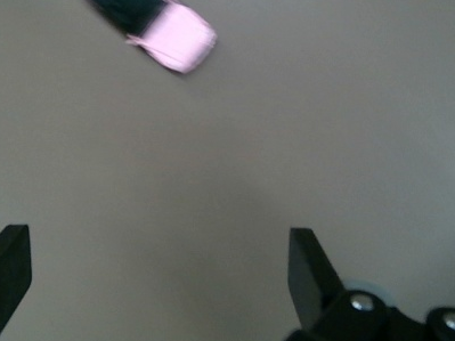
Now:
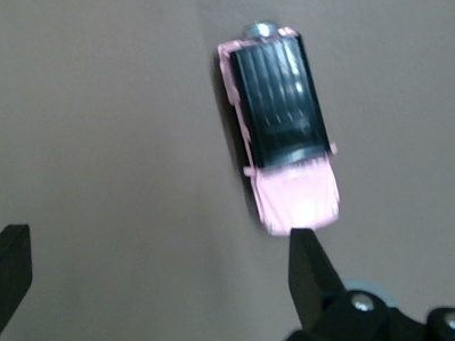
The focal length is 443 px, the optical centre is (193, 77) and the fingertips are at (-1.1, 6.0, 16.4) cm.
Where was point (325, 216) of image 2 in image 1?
[202, 38]
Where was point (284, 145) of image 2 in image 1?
[141, 12]
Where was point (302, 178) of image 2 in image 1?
[172, 24]
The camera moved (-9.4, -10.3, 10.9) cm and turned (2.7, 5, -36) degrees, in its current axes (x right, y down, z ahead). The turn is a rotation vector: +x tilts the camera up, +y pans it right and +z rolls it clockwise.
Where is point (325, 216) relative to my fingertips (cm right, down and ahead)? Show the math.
In image 1: (202, 38)
Lens distortion: small
Corrected for the turn = (202, 38) rotated by (-2.7, -5, 36) degrees = (181, 59)
Parallax in y = 59 - 216 = -157 px
Pixels from centre = 59 - 77 = -18 px
Depth = (focal length * move down - pixels from centre * move ahead) / parallax = (443 * (-10.3) - (-18) * 10.9) / (-157) = (-4562.9 - (-196.2)) / (-157) = -4366.7 / (-157) = 27.8 cm
Right of the camera = (x - centre x) * depth / focal length = (325 - 193) * 27.8 / 443 = 8.3 cm
Down from the camera = (y - centre y) * depth / focal length = (216 - 77) * 27.8 / 443 = 8.7 cm
From the fingertips = (right, down, depth) - fingertips = (8.3, 8.7, 27.8) - (-1.1, 6.0, 16.4) = (9.4, 2.7, 11.4) cm
Would the fingertips close on that exact spot? no
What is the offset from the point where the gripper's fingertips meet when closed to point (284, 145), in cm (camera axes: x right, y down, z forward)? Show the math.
In image 1: (141, 12)
Lens distortion: small
Corrected for the turn = (141, 12) rotated by (-2.7, -5, 36) degrees = (147, 1)
Parallax in y = 1 - 145 = -144 px
Pixels from centre = 1 - 77 = -76 px
Depth = (focal length * move down - pixels from centre * move ahead) / parallax = (443 * (-10.3) - (-76) * 10.9) / (-144) = (-4562.9 - (-828.4)) / (-144) = -3734.5 / (-144) = 25.9 cm
Right of the camera = (x - centre x) * depth / focal length = (284 - 193) * 25.9 / 443 = 5.3 cm
Down from the camera = (y - centre y) * depth / focal length = (145 - 77) * 25.9 / 443 = 4.0 cm
From the fingertips = (right, down, depth) - fingertips = (5.3, 4.0, 25.9) - (-1.1, 6.0, 16.4) = (6.4, -2.0, 9.5) cm
Would the fingertips close on that exact spot? no
